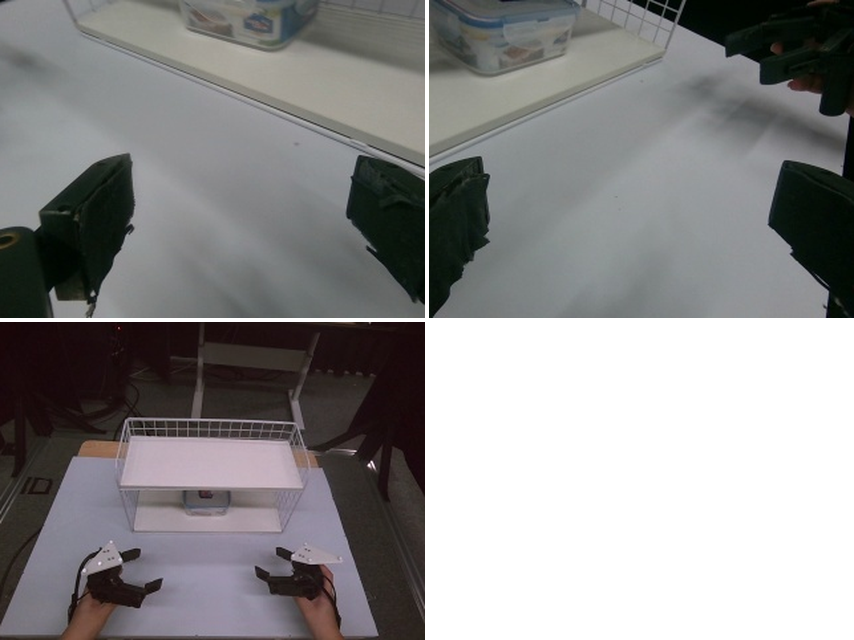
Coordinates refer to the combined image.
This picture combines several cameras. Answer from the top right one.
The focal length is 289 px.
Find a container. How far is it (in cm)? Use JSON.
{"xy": [501, 31], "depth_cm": 22.4}
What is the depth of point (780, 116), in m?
0.37
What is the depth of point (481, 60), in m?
0.24
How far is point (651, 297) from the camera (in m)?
0.16
